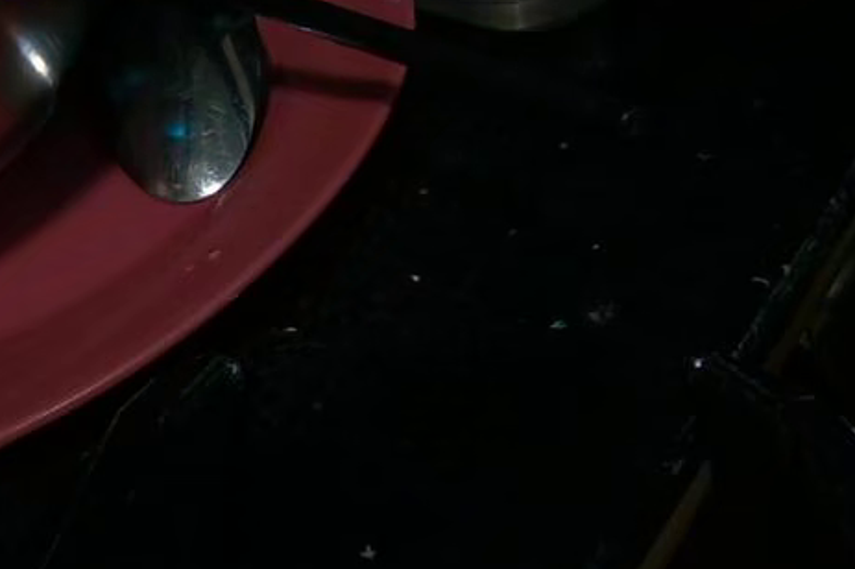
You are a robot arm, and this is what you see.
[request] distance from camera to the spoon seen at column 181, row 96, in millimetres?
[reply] 164 millimetres
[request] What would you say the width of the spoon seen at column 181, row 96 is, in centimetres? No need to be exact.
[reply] 4 centimetres
